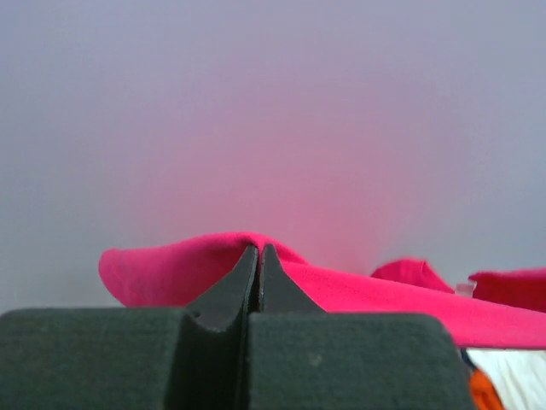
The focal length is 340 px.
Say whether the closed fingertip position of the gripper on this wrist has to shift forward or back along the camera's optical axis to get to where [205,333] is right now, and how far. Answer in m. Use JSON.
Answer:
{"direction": "back", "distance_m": 0.107}

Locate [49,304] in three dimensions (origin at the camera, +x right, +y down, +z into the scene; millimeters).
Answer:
(-407, 172, 596)

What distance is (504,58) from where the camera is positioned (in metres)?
0.454

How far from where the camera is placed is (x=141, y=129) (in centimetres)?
45.0

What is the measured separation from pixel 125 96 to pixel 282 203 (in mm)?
273

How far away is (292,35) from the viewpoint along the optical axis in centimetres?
40.4

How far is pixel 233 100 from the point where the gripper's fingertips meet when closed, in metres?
0.339

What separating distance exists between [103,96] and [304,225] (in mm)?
356

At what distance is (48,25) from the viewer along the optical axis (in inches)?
14.50

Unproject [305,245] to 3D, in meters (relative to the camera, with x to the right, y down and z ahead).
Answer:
(0.055, 0.066, 0.603)

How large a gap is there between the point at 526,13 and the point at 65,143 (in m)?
0.631

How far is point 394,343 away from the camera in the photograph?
31 mm

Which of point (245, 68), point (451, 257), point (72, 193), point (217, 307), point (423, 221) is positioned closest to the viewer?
point (217, 307)

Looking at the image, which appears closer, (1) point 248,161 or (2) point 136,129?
(2) point 136,129

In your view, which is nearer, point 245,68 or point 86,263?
point 245,68

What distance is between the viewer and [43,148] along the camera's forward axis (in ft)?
1.468

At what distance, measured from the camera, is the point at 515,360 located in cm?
73.2

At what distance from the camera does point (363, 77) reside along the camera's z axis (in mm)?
446

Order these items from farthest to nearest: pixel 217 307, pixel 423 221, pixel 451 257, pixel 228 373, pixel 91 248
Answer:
pixel 451 257 → pixel 423 221 → pixel 91 248 → pixel 217 307 → pixel 228 373

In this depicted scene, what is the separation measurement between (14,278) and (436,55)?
738mm

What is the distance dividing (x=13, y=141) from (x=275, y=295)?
0.506m

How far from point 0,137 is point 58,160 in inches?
2.73

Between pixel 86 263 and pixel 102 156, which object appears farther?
pixel 86 263

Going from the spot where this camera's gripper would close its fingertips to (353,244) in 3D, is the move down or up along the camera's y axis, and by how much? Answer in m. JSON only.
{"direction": "down", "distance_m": 0.047}

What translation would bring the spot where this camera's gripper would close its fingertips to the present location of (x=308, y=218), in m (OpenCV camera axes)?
(0.063, -0.003, 0.422)

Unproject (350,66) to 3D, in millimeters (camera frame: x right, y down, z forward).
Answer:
(98, -187, 435)

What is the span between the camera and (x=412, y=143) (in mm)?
515
